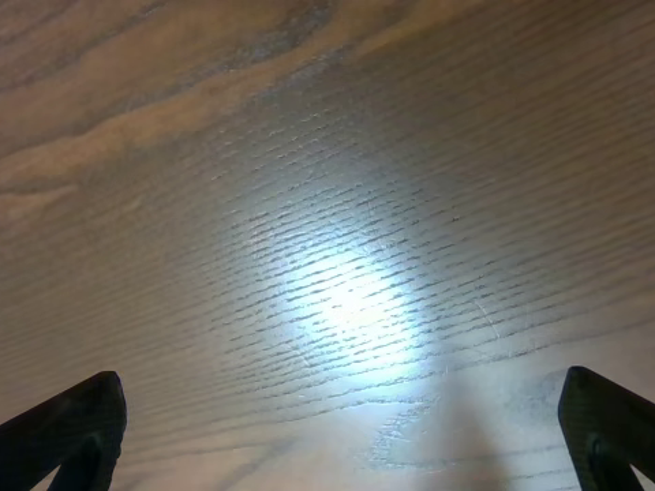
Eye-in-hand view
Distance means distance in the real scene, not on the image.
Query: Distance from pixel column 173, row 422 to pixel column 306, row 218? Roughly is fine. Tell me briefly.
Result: Somewhere around 16 centimeters.
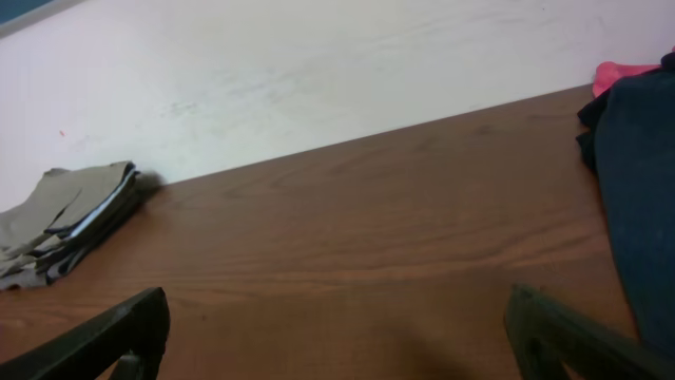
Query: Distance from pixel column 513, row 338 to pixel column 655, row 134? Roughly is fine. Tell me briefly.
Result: Somewhere around 39 centimeters.
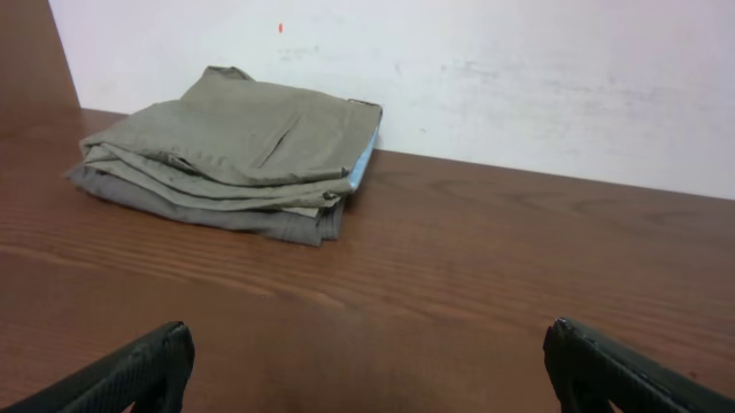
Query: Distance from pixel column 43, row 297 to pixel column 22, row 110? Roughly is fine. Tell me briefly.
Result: Somewhere around 41 centimeters.
